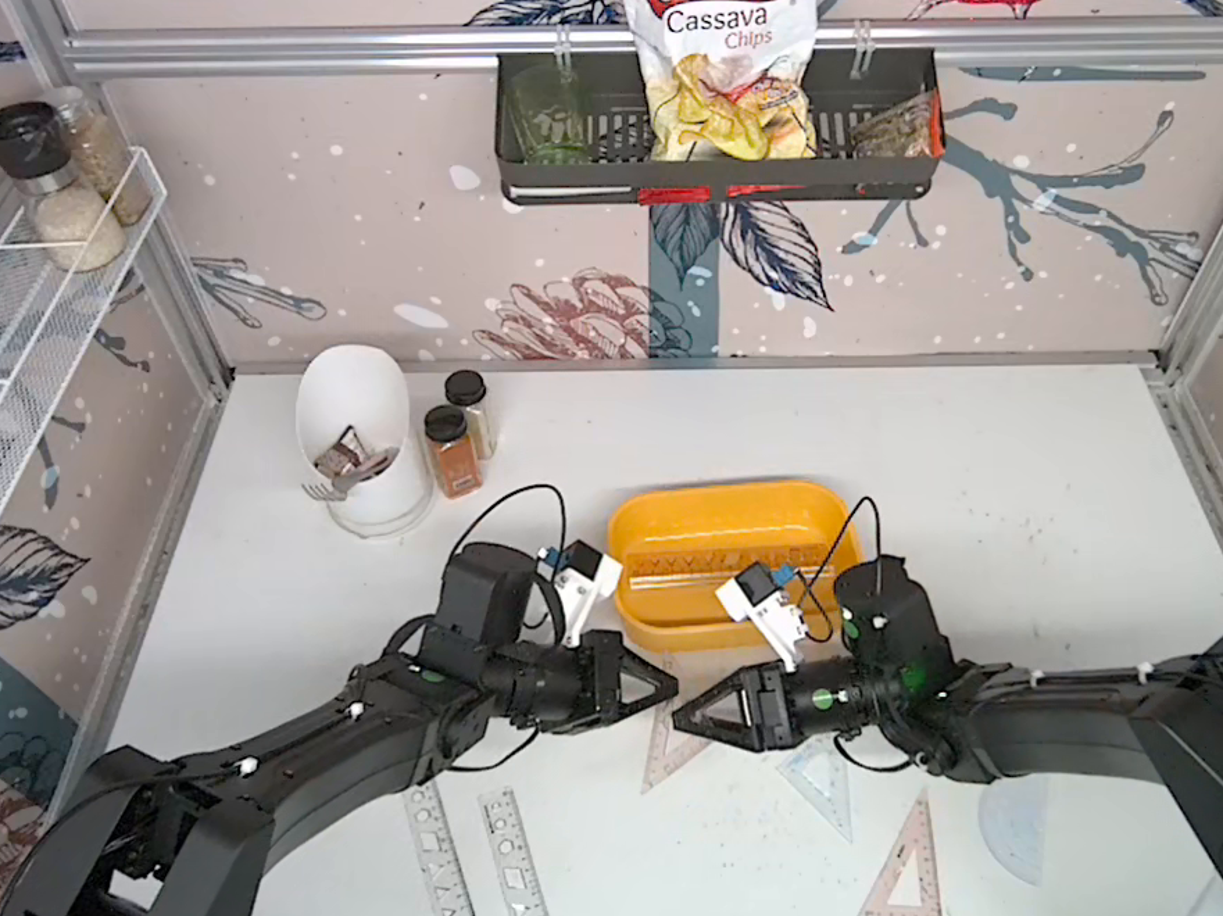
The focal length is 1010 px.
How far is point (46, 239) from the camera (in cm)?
84.8
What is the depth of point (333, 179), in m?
1.09
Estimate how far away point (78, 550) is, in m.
1.01
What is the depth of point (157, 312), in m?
1.16
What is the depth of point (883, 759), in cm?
91.4
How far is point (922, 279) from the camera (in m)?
1.21
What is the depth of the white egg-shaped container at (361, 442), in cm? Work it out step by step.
Edge pixels: (341, 345), (381, 539)
Physical span ≈ 21.0 cm
Span in the image = √((381 − 341)² + (539 − 345)²) = 198 px
Distance from the camera = focal length × physical span / span in the image = 1010 × 21.0 / 198 = 107.1 cm
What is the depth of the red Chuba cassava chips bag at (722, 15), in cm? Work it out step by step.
Edge pixels: (625, 15), (818, 15)
Physical span ≈ 16.3 cm
Span in the image = 818 − 625 = 193 px
Distance from the camera = focal length × physical span / span in the image = 1010 × 16.3 / 193 = 85.3 cm
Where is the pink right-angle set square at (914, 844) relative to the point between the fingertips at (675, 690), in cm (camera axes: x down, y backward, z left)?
13.7, -2.4, -20.5
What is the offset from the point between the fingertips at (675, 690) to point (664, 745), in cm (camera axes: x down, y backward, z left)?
4.1, 1.9, 1.0
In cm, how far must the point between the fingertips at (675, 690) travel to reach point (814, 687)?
11.9
